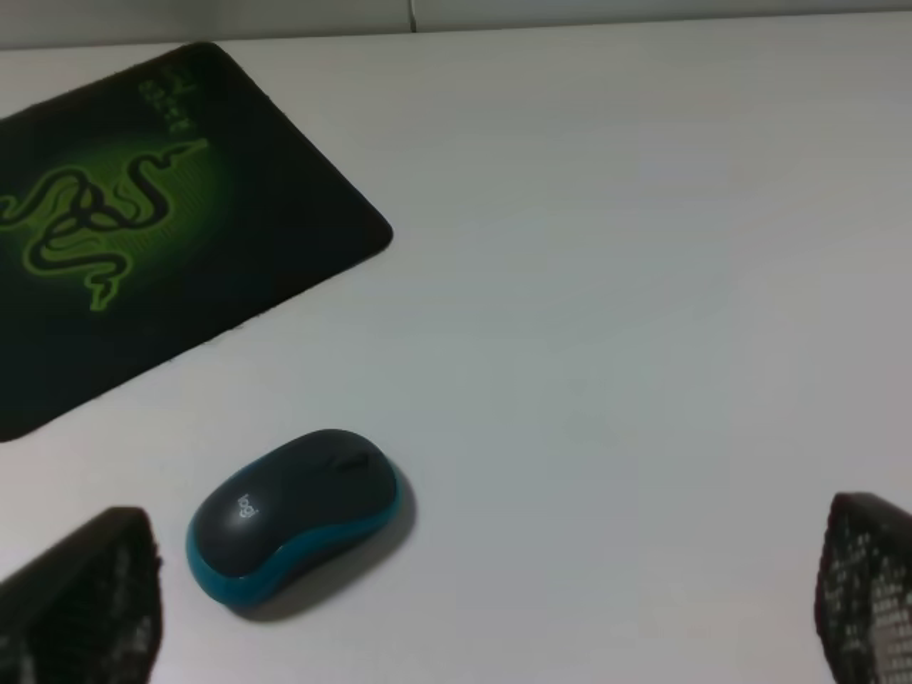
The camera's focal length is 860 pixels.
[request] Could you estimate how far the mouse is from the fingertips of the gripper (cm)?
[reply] 26
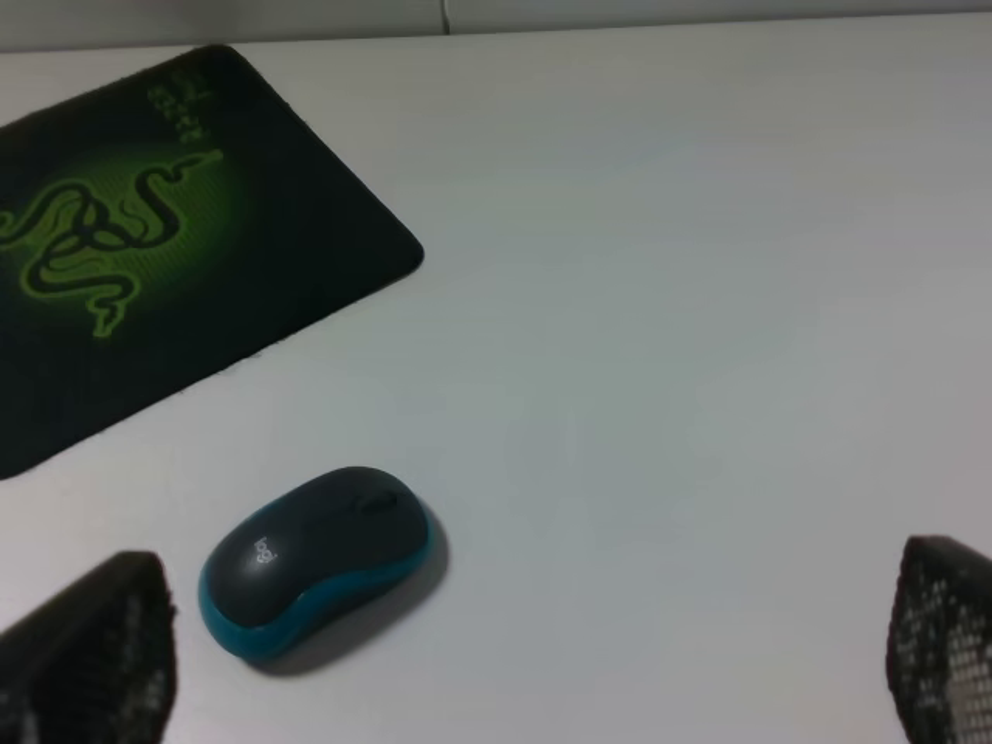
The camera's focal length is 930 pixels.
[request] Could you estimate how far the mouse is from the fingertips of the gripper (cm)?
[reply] 26
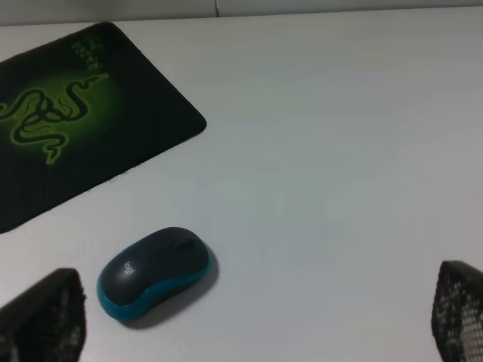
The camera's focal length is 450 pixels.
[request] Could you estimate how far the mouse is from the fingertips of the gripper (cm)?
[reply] 26
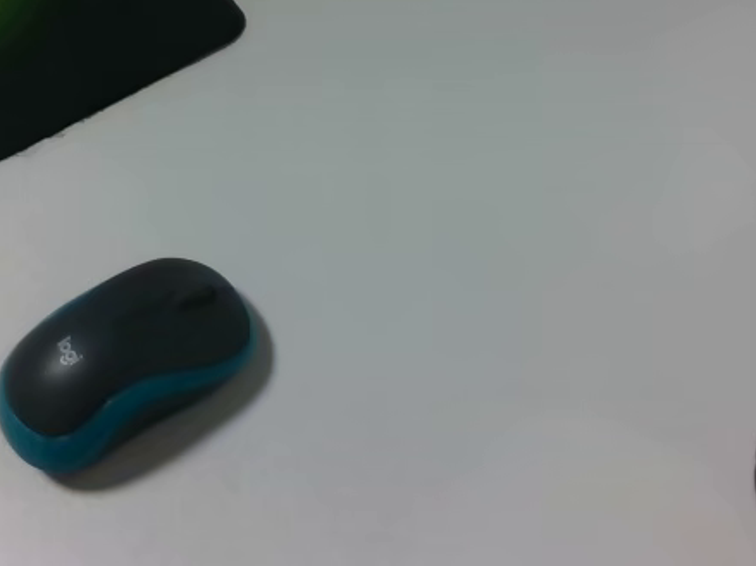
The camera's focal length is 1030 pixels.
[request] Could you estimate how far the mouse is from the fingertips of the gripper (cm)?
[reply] 26
